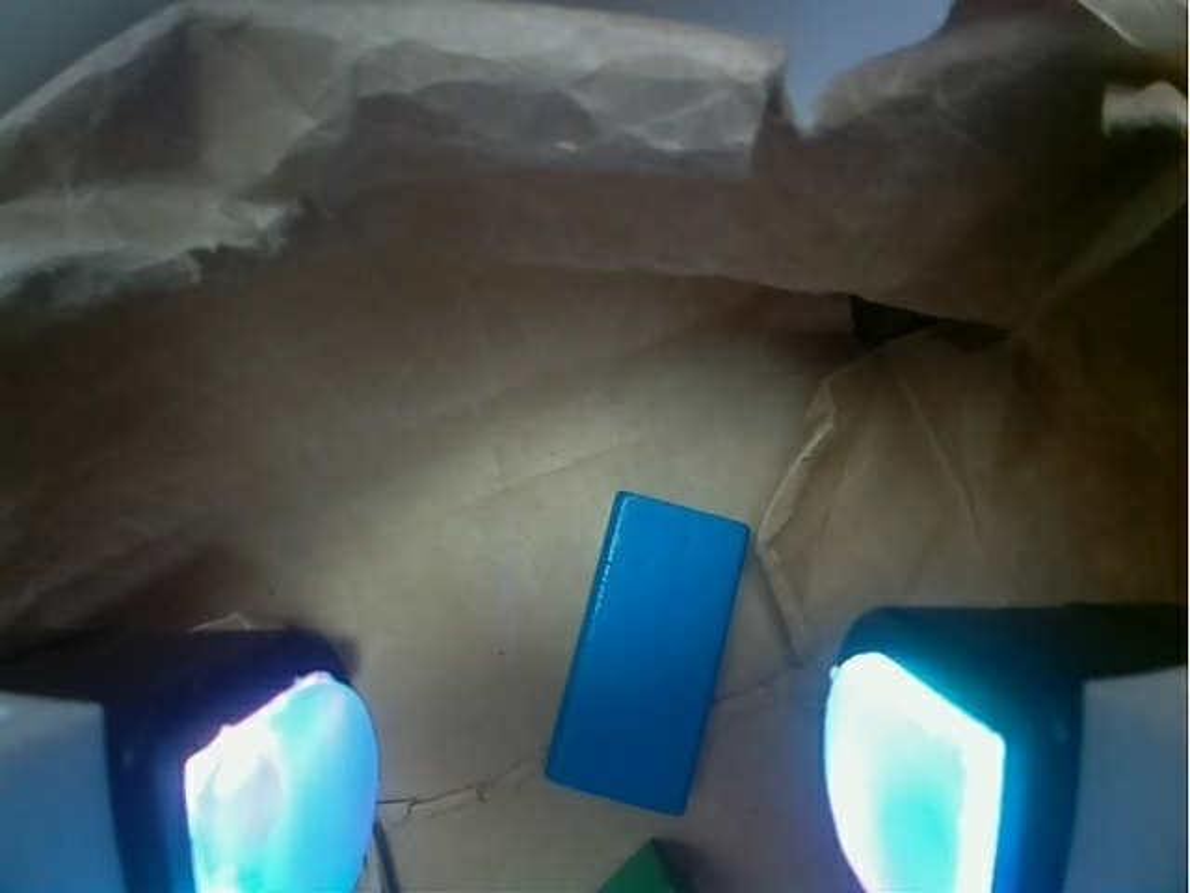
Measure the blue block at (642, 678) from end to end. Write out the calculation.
Actual size ≈ 6.2 cm
Endpoints: (612, 799), (685, 509)
Apparent size = √((685 − 612)² + (799 − 509)²) = 299 px
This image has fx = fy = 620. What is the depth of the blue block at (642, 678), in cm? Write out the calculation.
Distance from the camera = focal length × actual size ÷ apparent size = 620 × 6.2 ÷ 299 = 12.9 cm
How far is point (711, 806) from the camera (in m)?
0.134
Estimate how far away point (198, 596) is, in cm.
14.3
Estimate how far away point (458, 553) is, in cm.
14.5
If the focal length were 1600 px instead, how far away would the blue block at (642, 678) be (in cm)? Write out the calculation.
Distance from the camera = focal length × actual size ÷ apparent size = 1600 × 6.2 ÷ 299 = 33.2 cm
